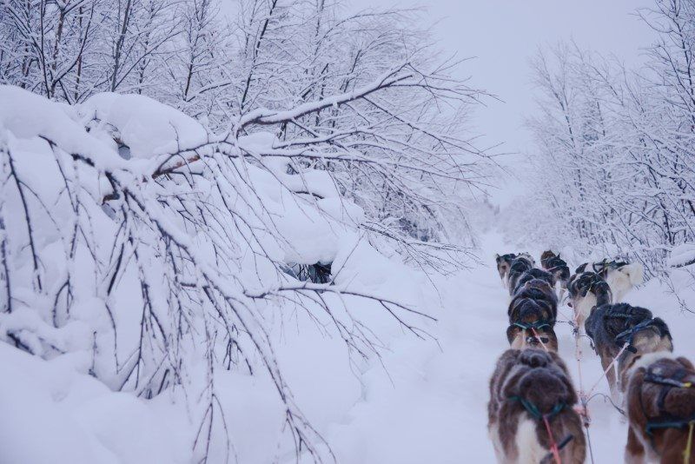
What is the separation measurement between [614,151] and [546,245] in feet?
51.1

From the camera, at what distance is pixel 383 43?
29.1ft

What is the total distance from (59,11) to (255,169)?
4542mm

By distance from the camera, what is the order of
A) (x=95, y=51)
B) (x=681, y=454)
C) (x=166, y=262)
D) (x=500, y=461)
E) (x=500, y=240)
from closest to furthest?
1. (x=166, y=262)
2. (x=681, y=454)
3. (x=500, y=461)
4. (x=95, y=51)
5. (x=500, y=240)

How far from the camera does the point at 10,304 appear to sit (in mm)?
1821

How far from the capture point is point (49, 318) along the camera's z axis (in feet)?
6.57

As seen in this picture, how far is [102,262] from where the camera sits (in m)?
2.18

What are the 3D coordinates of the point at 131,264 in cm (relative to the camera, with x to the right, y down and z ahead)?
(-155, 23, 260)

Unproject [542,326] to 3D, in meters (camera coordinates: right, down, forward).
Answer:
(2.62, 1.26, 4.87)

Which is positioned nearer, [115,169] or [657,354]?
[115,169]

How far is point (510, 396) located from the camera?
2.56m

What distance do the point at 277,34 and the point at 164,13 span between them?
246 cm

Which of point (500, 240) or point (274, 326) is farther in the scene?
point (500, 240)

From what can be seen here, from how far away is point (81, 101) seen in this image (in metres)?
7.88

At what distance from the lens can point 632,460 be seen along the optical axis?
9.10 ft

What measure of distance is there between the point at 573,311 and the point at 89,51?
11.4 m

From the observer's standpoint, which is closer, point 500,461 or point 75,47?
point 500,461

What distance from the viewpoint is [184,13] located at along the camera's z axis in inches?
320

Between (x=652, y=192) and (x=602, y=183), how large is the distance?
23.6ft

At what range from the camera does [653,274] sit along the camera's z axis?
31.0 ft

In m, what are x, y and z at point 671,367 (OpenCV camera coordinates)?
(2.23, 0.94, 2.50)

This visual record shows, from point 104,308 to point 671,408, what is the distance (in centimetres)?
346

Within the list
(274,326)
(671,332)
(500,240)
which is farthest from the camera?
(500,240)
